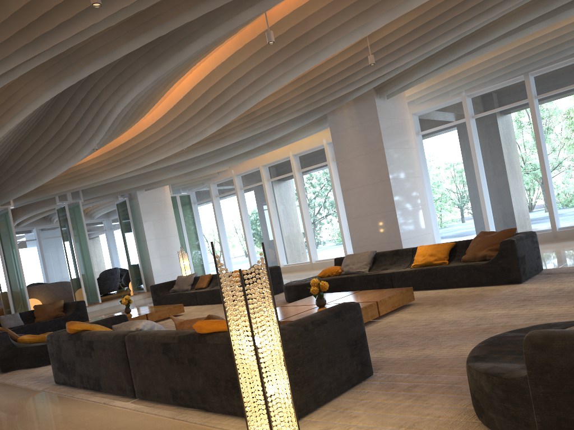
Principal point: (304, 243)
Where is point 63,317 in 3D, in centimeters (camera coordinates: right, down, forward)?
(-537, 164, 1109)

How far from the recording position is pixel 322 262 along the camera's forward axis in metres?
14.7

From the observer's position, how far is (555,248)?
356 inches

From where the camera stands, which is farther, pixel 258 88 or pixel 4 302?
pixel 4 302

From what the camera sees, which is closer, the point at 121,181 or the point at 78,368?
the point at 78,368

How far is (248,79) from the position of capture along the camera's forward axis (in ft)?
26.2

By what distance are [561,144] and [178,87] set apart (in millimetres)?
7667

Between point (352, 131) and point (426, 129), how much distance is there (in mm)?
2678

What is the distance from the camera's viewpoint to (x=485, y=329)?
173 inches

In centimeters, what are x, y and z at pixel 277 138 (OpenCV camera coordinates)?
(-69, -274, 1290)

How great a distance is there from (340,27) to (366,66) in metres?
1.98

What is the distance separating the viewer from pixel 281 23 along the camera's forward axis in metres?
6.64

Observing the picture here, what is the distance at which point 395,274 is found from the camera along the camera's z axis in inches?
291

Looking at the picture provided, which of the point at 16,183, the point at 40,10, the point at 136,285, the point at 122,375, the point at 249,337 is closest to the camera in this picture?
the point at 249,337

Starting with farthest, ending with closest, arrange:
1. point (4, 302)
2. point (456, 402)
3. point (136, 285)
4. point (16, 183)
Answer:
1. point (136, 285)
2. point (4, 302)
3. point (16, 183)
4. point (456, 402)

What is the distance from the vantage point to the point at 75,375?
5047 millimetres

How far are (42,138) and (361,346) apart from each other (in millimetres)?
8896

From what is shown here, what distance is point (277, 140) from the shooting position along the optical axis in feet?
42.7

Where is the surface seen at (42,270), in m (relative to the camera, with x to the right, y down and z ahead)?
(-11.15, 1.13, 21.15)

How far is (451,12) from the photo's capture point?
22.3 feet

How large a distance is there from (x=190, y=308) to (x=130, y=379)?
6.37m

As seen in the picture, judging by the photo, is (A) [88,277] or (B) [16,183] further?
(A) [88,277]

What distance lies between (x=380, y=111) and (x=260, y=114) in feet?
8.24
